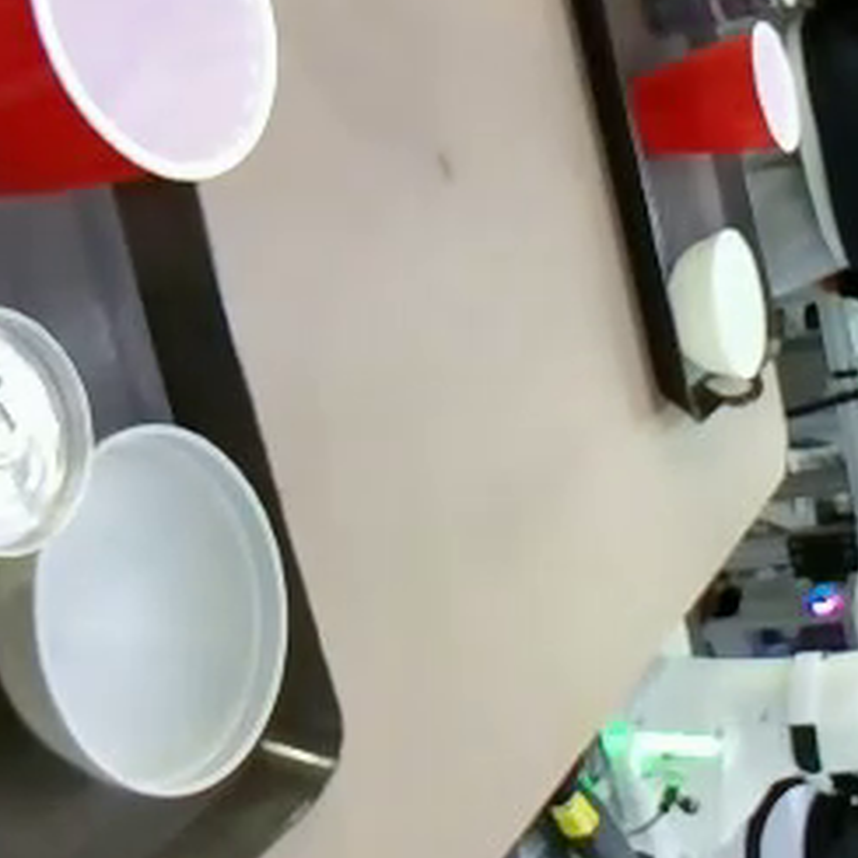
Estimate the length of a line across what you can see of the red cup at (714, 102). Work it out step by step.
True size ≈ 8.2 cm
Opposite edges: (705, 45), (723, 152)
Size in pixels = sqrt((723 - 705)^2 + (152 - 45)^2) = 109 px
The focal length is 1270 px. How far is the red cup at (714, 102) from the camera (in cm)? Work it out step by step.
Distance from the camera = focal length * true size / size in pixels = 1270 * 8.2 / 109 = 95.5 cm
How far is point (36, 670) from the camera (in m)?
0.35
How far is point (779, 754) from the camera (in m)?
1.06
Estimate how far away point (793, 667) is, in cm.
109.3
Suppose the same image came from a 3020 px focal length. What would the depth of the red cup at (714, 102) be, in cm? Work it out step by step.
Distance from the camera = focal length * true size / size in pixels = 3020 * 8.2 / 109 = 227.2 cm
